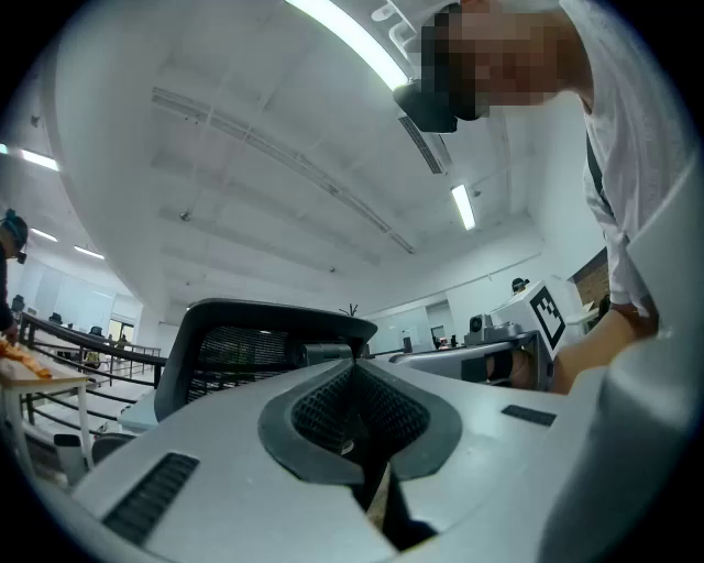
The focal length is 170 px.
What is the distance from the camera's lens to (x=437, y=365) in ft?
0.315
